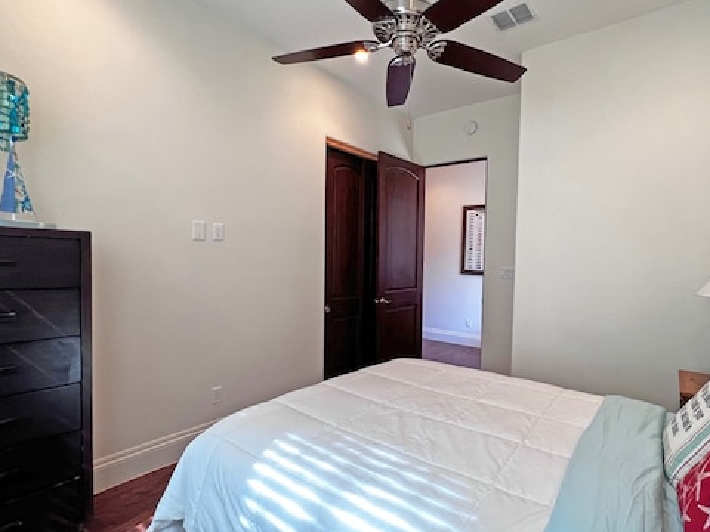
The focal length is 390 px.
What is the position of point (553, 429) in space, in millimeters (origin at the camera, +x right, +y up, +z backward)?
(755, -616, -1385)

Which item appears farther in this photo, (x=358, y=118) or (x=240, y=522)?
(x=358, y=118)

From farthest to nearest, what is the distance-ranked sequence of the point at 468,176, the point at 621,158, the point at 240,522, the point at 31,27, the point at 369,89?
the point at 468,176 > the point at 369,89 > the point at 621,158 > the point at 31,27 > the point at 240,522

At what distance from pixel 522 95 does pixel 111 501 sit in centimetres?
358

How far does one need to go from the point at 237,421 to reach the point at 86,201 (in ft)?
4.68

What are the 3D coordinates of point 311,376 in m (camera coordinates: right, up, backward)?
(-0.34, -0.93, -3.34)

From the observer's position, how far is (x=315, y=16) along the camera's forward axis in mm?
2567

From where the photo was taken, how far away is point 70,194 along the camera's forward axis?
210cm

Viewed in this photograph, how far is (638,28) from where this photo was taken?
2.31 meters

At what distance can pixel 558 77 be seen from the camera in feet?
8.68

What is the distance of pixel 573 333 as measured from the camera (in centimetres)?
258

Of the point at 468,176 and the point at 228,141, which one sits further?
the point at 468,176

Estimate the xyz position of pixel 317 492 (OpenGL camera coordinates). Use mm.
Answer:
(-98, -639, -1107)

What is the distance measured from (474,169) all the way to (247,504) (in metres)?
5.33

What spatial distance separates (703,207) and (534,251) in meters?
1.01

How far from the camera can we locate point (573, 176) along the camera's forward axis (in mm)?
2586

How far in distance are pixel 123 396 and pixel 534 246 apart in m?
2.78

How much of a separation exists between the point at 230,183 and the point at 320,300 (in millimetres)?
1197

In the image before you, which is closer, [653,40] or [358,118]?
[653,40]

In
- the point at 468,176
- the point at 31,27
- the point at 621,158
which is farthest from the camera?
the point at 468,176

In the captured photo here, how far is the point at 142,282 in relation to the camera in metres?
2.36

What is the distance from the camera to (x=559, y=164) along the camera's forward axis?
2651mm

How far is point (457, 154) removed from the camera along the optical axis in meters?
3.94
